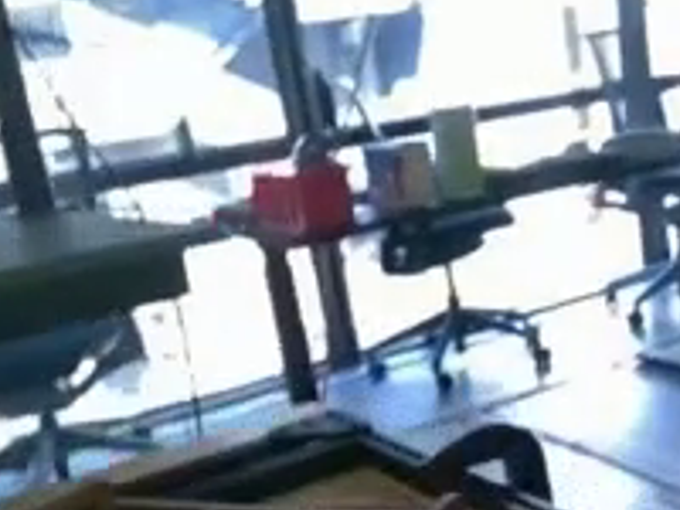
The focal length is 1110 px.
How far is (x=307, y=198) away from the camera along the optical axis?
2623 millimetres

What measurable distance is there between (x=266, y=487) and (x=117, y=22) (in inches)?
125.27

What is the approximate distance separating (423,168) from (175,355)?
1342 millimetres

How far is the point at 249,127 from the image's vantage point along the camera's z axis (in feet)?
12.878

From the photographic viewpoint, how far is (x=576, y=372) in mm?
3703

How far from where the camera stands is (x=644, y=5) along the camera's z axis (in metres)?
4.504

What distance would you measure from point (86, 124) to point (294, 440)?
3.047 m

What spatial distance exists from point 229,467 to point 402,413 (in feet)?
9.396

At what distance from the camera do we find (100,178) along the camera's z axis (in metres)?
3.761

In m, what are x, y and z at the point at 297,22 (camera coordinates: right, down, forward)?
(-0.120, -0.780, 3.969)

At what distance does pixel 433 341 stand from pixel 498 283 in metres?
0.348

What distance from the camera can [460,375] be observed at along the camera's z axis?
3.928 m

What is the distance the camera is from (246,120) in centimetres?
392.0

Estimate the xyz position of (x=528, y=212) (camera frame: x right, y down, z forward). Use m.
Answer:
(0.737, -0.167, 4.280)

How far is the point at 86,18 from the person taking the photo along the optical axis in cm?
374.2

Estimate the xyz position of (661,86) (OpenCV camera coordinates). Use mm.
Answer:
(1341, -709, 4552)

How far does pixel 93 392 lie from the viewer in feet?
11.810
